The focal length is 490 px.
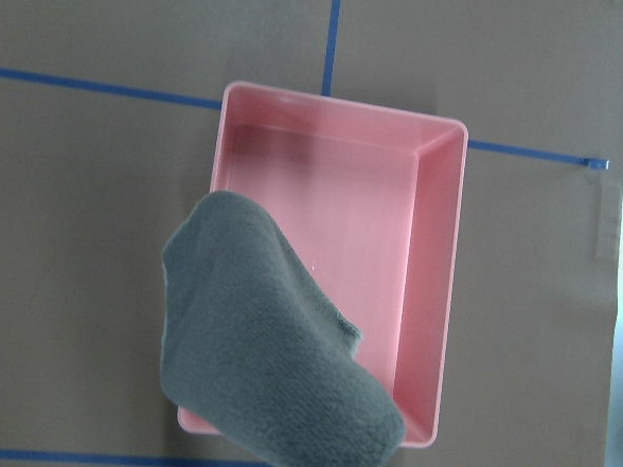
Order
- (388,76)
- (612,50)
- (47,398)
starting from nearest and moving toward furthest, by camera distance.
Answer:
(47,398) < (388,76) < (612,50)

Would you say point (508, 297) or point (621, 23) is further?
point (621, 23)

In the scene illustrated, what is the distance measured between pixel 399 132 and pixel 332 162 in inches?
3.37

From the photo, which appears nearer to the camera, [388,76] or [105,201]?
[105,201]

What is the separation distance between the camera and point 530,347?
0.602 m

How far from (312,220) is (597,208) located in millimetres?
371

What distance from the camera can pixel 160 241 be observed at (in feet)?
1.773

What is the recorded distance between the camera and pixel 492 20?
2.020ft

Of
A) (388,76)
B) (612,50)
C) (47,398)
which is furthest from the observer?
(612,50)

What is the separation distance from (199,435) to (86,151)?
0.333 metres

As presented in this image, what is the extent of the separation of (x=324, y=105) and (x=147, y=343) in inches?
12.43

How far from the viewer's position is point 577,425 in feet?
1.991

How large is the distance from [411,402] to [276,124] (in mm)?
341

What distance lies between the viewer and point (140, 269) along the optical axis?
0.536 meters

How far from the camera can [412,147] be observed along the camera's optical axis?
0.576 metres

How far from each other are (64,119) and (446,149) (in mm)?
414

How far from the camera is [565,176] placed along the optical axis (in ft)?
2.037

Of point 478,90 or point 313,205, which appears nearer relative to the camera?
point 313,205

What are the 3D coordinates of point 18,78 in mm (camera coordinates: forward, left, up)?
(525, 314, 166)

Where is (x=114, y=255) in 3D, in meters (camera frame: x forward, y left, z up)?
(0.533, 0.213, -0.024)

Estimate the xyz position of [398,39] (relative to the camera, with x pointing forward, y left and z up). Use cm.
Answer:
(59.5, -10.6, 23.6)

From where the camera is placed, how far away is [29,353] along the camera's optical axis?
51.4 cm

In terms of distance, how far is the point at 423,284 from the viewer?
537mm
